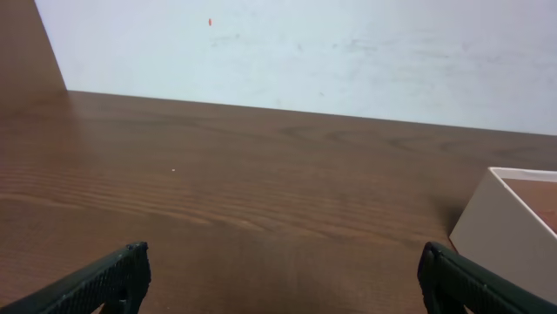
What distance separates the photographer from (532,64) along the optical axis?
50.9 centimetres

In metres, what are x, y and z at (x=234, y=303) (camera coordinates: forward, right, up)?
(0.252, -0.042, -0.130)

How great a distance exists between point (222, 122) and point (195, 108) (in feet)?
0.294

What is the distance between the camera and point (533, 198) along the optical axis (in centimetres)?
28.5

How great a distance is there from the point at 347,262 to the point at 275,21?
1.396ft

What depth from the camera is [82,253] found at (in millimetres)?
283

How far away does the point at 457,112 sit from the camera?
0.569 metres

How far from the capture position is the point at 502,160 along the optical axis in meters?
0.499

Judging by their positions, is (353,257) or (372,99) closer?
(353,257)

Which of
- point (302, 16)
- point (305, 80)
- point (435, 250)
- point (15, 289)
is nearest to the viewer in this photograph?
point (435, 250)

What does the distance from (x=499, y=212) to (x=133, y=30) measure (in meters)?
0.648

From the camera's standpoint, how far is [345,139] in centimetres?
52.3

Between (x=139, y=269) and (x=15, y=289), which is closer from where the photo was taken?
(x=139, y=269)

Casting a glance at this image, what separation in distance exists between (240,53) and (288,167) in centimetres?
26.5

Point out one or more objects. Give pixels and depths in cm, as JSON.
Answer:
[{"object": "pale wall", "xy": [348, 52], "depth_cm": 52.7}]

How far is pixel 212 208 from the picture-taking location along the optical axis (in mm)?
350

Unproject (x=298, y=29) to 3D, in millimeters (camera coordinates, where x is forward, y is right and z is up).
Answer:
(513, 31, 233)

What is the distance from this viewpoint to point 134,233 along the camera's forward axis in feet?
1.015
